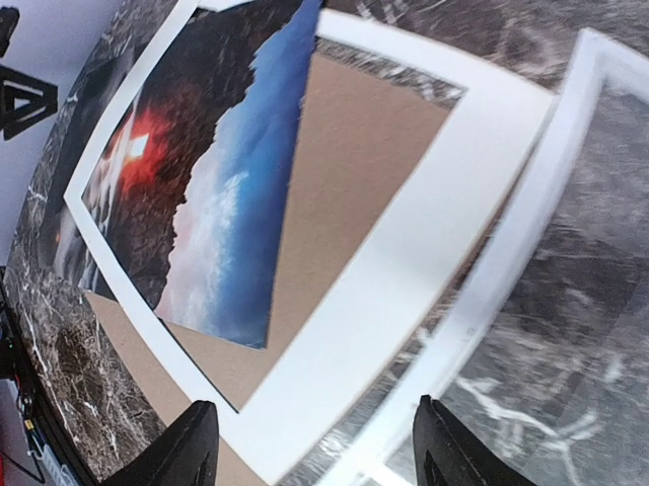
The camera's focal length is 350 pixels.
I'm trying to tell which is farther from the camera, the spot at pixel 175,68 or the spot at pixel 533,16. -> spot at pixel 175,68
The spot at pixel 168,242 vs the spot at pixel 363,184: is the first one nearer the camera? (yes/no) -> No.
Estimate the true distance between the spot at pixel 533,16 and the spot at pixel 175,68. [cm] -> 31.7
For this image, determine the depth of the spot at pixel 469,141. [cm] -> 17.7
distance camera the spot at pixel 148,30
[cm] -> 34.9
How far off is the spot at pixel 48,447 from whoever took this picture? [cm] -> 32.6
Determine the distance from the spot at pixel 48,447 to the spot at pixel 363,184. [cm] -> 52.6
